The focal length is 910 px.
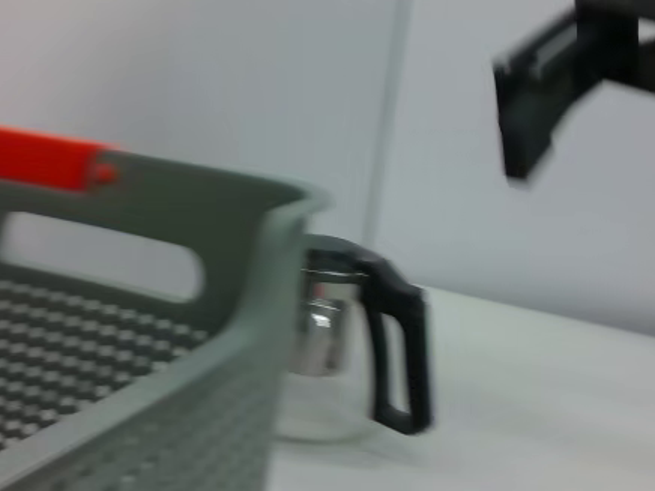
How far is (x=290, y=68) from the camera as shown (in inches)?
30.72

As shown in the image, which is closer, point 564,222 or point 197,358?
point 197,358

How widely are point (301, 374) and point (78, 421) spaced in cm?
37.3

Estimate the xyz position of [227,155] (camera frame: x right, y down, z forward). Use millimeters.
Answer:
(-79, -71, 725)

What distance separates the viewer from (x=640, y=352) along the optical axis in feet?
2.756

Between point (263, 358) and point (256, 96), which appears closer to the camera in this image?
point (263, 358)

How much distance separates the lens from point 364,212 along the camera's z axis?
98.7 cm

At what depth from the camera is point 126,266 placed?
64.2 centimetres

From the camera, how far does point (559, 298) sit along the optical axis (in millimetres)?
940

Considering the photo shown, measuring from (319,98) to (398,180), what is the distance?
0.175 metres

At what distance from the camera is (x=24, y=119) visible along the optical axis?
1.731 ft

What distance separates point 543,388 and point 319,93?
0.326m

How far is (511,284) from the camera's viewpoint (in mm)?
955

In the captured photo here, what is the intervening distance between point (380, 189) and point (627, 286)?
266 millimetres

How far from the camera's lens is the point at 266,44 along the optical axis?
2.430ft

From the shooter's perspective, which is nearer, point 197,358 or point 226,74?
point 197,358

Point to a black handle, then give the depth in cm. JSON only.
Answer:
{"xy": [415, 352], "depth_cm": 54.7}

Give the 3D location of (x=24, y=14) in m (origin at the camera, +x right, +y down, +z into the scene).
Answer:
(-0.168, -0.129, 0.511)
